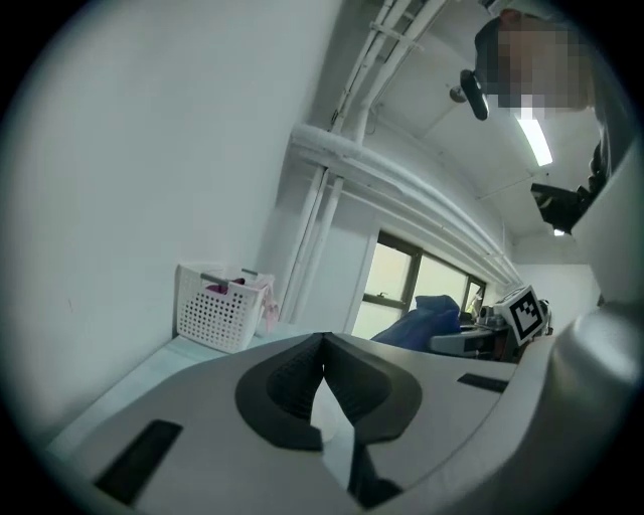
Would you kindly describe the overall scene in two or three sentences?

A fisheye view looks past a pale gripper with dark jaws into a white room with pipes running along the wall and ceiling. A white basket sits on a pale surface to the left, and windows and a blue item are visible further back. A person with a blurred face is at the upper right, near a lit ceiling light.

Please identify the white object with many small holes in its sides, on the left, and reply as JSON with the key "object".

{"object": "basket"}

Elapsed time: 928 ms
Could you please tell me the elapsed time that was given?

928 ms

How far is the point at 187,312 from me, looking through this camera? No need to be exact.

33 cm

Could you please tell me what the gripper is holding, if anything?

Nothing; it appears empty.

